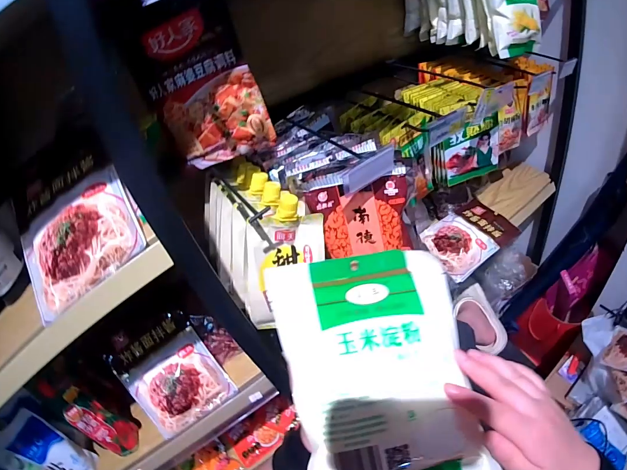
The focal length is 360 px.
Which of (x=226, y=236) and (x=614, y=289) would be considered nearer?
(x=226, y=236)

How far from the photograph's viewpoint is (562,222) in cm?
103.5

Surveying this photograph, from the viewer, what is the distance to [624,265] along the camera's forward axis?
673 millimetres

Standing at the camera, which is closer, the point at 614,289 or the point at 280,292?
the point at 280,292

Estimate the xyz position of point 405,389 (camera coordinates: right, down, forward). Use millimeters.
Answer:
(63, 111, 235)

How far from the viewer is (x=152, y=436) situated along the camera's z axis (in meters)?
0.472

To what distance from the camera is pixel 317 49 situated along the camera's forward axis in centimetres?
65.2

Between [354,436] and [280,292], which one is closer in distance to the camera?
[354,436]

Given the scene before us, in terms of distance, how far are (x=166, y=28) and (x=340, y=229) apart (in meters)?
0.372

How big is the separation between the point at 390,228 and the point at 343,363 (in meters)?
0.297

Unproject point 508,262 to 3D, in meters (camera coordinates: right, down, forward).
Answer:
(0.700, 0.099, 1.164)

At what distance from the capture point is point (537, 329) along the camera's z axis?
0.954 metres

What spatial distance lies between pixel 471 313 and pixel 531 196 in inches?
14.29

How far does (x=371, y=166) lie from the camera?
0.437m

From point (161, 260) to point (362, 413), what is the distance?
232 mm

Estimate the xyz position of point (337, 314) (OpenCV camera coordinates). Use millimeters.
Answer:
(17, 60, 265)

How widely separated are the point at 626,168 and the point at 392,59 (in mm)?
628

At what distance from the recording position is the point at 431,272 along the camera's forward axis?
11.67 inches

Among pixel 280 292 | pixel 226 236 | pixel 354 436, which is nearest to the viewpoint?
pixel 354 436

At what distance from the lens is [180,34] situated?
1.235 ft

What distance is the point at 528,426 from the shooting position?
7.83 inches

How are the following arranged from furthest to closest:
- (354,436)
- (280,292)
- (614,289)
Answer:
(614,289), (280,292), (354,436)

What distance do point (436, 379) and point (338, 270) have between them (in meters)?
0.118
